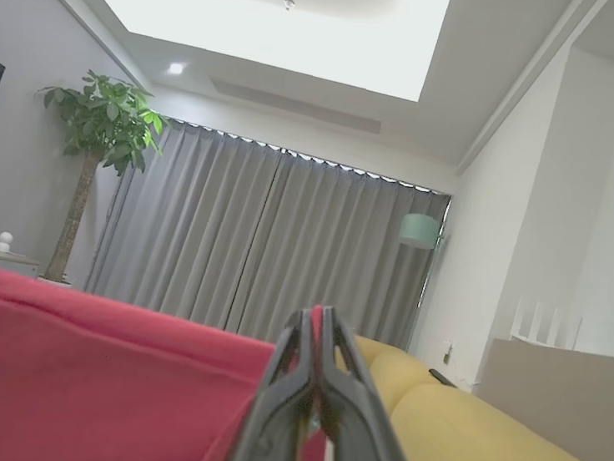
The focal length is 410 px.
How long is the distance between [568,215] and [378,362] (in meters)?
1.224

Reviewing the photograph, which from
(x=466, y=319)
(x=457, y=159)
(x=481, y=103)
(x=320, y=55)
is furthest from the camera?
(x=457, y=159)

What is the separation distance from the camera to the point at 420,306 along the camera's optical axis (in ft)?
10.798

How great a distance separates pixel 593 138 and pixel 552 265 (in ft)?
1.786

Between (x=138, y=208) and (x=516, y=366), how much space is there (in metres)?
3.457

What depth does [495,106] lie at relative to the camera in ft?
8.807

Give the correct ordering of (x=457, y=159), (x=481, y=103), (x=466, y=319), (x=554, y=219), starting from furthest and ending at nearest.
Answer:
(x=457, y=159), (x=481, y=103), (x=466, y=319), (x=554, y=219)

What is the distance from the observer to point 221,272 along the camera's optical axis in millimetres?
3621

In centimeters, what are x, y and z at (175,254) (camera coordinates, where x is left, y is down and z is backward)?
(117.3, 21.7, -370.1)

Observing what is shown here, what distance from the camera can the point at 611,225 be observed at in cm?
146.4

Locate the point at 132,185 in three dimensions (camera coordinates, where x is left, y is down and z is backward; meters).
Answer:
(1.606, -0.401, -3.893)

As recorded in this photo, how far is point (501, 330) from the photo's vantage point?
1.530 metres

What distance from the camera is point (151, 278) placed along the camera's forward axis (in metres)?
3.670

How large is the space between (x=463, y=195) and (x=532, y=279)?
1626 millimetres

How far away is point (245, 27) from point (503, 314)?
2614 millimetres

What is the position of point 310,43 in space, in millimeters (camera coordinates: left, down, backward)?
(-28, -1263, -2992)

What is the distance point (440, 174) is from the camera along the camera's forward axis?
11.741 ft

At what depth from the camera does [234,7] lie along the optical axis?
293.7 centimetres

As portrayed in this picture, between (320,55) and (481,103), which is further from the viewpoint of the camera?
(320,55)

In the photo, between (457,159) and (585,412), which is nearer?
(585,412)

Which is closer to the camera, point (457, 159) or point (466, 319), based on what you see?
point (466, 319)

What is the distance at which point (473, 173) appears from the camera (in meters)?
2.986

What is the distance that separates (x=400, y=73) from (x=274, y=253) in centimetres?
169.6
